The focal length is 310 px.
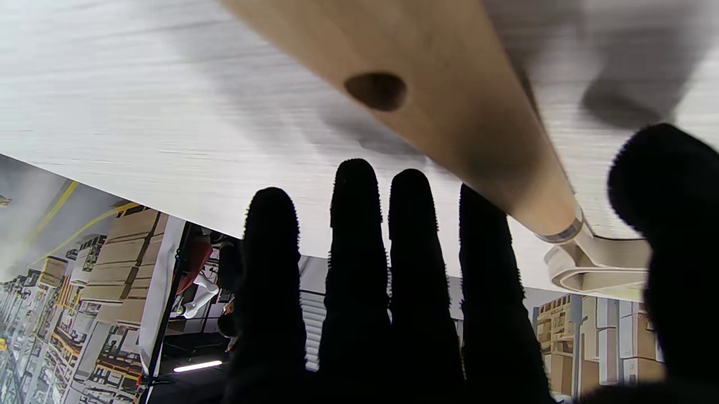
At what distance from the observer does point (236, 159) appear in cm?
16.9

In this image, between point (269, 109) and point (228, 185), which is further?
point (228, 185)

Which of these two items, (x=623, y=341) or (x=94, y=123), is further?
(x=623, y=341)

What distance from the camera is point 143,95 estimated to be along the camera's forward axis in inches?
4.73

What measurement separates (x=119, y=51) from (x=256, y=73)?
0.045 m

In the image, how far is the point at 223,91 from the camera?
111 mm

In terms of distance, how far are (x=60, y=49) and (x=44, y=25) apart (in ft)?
0.035

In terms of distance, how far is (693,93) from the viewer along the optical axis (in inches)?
3.20

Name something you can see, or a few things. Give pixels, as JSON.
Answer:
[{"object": "handle", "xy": [437, 96]}]

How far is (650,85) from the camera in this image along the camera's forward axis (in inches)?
3.18

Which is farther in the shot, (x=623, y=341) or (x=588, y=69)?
(x=623, y=341)

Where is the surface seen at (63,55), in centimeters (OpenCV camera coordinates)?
(-10.5, -5.0, 10.4)

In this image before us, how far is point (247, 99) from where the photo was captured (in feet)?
0.372

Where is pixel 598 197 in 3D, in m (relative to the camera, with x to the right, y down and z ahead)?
(0.112, -0.001, 0.147)

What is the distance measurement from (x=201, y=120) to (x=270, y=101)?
42 millimetres

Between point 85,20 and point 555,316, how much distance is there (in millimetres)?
728

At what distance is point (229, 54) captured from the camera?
9.2 cm

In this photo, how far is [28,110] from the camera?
5.76 inches
